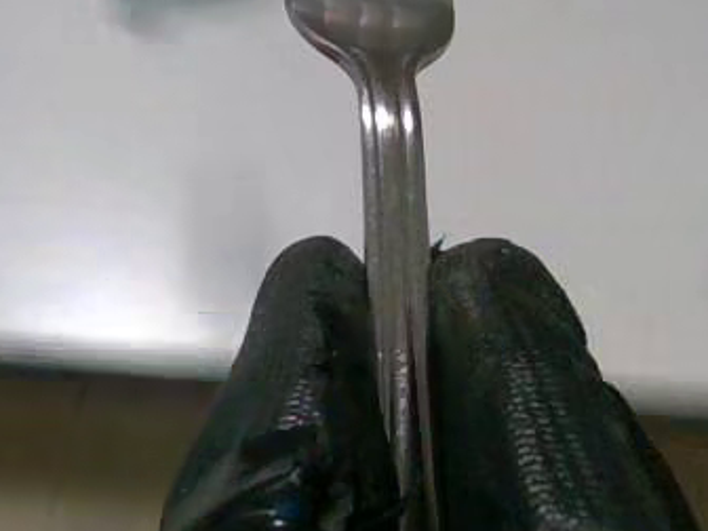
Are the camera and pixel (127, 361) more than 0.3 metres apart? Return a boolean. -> False
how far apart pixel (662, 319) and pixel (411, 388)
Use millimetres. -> Approx. 163 millimetres.
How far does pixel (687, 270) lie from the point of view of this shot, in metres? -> Approx. 0.239 metres.
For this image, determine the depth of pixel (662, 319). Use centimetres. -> Approx. 22.7 centimetres.
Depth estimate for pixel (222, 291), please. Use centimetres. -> Approx. 23.0 centimetres.
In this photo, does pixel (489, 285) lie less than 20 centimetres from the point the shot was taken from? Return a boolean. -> True
